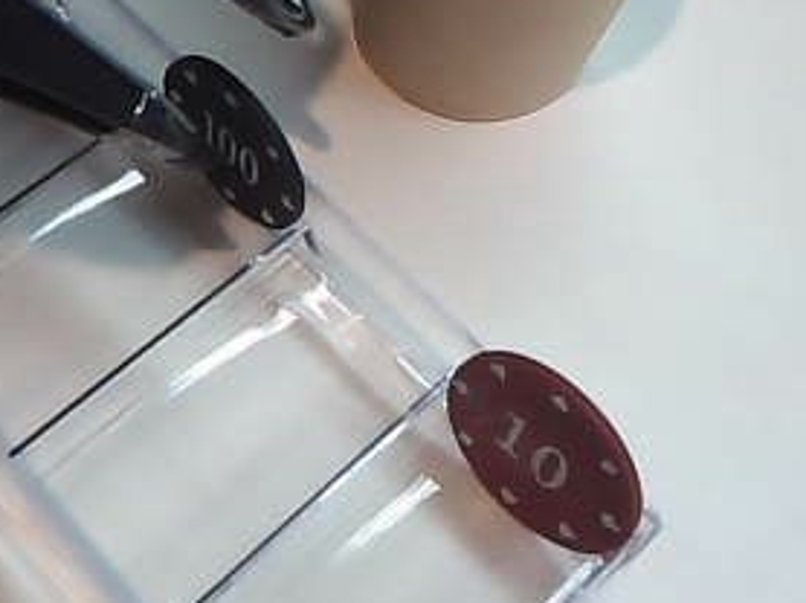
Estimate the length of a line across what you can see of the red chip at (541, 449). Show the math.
Actual size ~ 3.8 cm
Edge pixels: (460, 368), (629, 536)
Size in the image = sqrt((629 - 460)**2 + (536 - 368)**2) = 238 px
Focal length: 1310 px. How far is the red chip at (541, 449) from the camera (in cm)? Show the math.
Depth = focal length * actual size / size in the image = 1310 * 3.8 / 238 = 20.9 cm
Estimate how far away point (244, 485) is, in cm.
23.8
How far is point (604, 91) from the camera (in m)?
0.29
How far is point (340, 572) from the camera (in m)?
0.23
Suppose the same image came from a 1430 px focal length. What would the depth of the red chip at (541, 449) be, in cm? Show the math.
Depth = focal length * actual size / size in the image = 1430 * 3.8 / 238 = 22.8 cm
